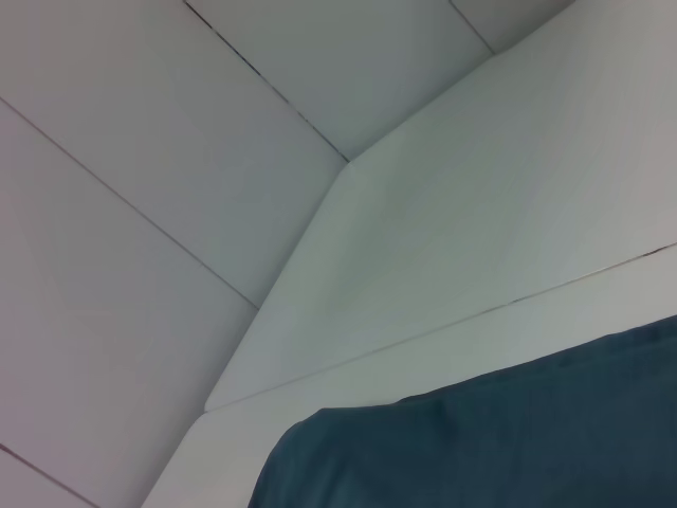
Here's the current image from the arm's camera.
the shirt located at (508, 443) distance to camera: 40.5 cm
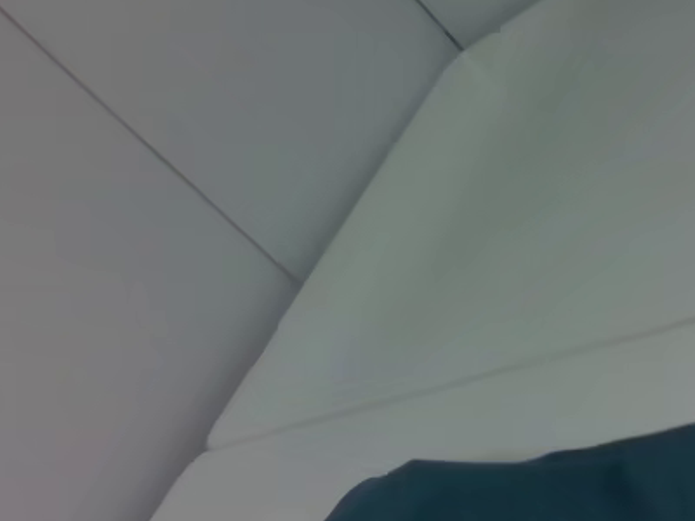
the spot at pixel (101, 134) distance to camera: 101.9 cm
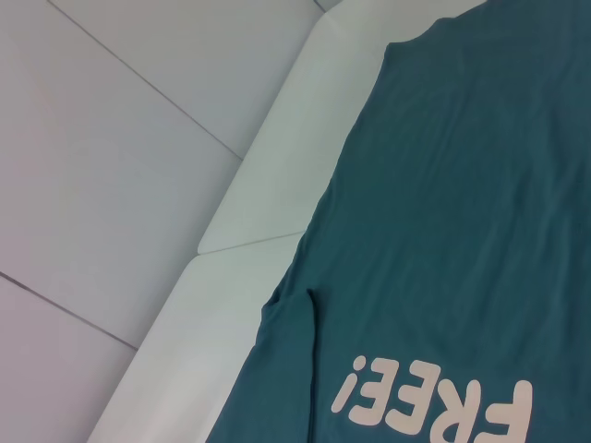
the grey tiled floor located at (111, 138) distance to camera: 92.0 cm
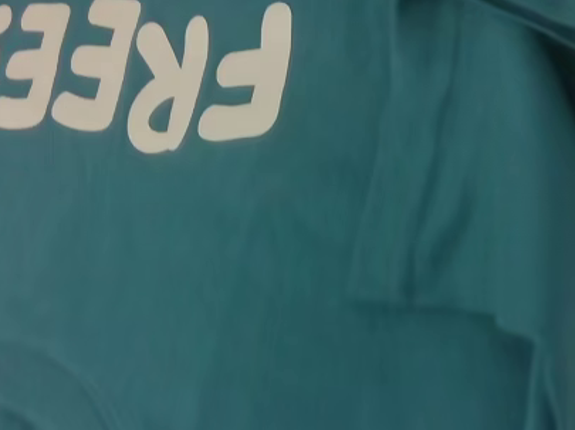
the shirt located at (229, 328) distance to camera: 27.5 cm
